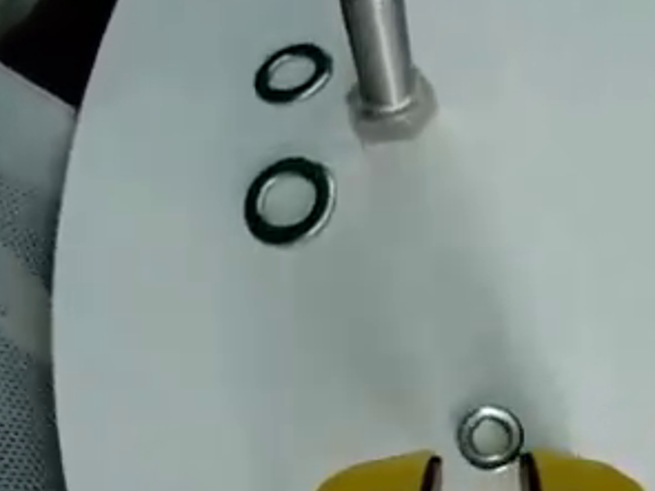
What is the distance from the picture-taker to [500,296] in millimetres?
138

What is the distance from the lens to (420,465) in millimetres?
95

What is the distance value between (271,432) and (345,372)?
0.032m

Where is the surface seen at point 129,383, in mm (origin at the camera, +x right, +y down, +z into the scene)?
(-79, 50, 164)

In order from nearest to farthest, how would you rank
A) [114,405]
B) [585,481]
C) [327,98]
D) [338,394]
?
1. [585,481]
2. [338,394]
3. [114,405]
4. [327,98]

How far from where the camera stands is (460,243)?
0.488 ft

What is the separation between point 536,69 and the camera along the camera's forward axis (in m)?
0.170

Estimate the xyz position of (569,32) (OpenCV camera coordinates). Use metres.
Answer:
(0.102, -0.098, 0.174)

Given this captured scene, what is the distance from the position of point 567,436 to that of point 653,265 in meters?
0.064

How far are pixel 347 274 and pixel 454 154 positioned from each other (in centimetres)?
5.8

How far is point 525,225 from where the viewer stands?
5.71 inches

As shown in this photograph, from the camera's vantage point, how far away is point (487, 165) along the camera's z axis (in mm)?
157

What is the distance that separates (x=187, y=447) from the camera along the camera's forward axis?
0.148 meters

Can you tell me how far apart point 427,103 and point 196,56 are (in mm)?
132

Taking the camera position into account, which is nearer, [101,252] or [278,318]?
[278,318]

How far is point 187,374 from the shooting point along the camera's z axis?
15.8 cm

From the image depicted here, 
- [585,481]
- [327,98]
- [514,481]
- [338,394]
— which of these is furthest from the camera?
[327,98]

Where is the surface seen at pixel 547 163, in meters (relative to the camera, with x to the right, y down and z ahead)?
(0.077, -0.030, 0.152)

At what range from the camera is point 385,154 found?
0.559 feet

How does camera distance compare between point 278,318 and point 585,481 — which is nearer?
point 585,481

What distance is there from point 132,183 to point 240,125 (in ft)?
0.190

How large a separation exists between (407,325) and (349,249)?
0.033 metres

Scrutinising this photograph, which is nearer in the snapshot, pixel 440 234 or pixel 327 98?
pixel 440 234
